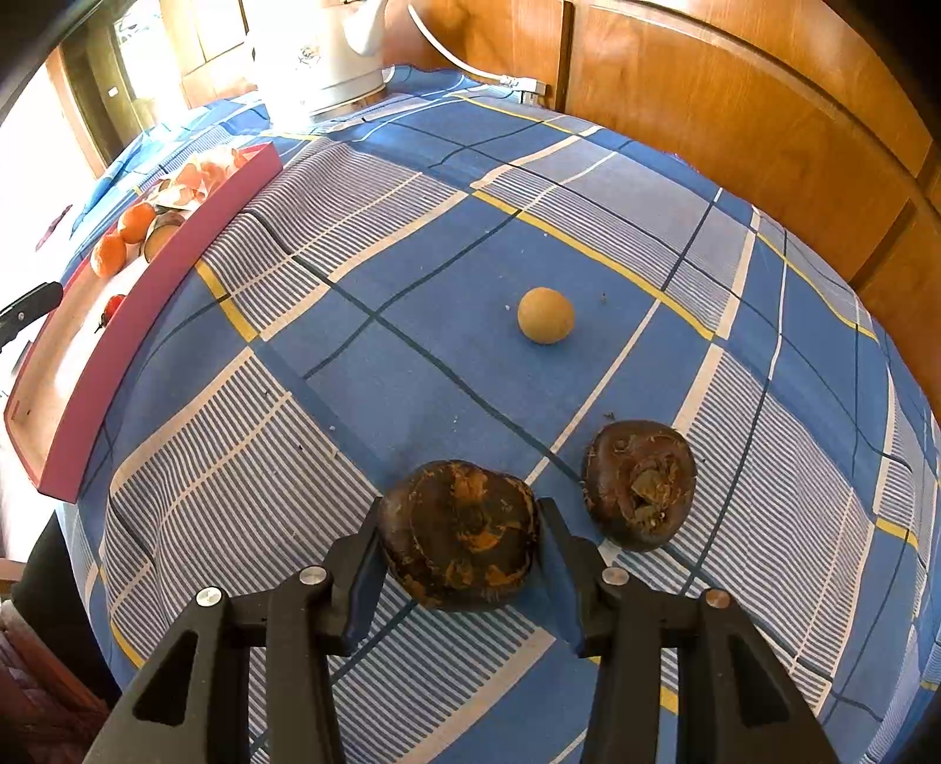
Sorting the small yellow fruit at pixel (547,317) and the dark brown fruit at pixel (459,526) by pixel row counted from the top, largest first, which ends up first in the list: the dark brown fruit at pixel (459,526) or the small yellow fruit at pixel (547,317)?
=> the dark brown fruit
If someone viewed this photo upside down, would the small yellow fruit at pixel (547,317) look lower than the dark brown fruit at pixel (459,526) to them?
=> yes
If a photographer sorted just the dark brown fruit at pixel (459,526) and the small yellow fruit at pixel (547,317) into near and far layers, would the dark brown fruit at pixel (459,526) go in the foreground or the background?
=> the foreground
